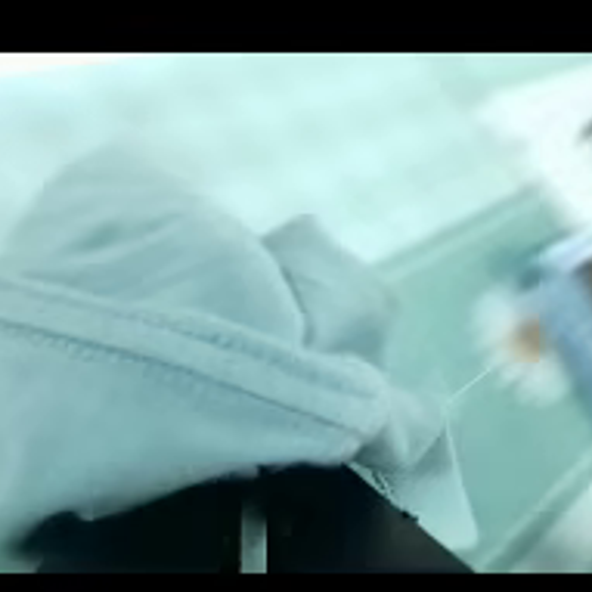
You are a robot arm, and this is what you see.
Query: From the camera, how far is point (224,119)?
Result: Its depth is about 554 millimetres.
Query: From the camera, how far is point (491,113)?
Result: Its depth is about 699 millimetres.
Query: From the camera, how far is point (441,175)?
Result: Its depth is about 638 millimetres.
Query: From the camera, how far is point (441,181)?
Result: Its depth is about 636 millimetres.
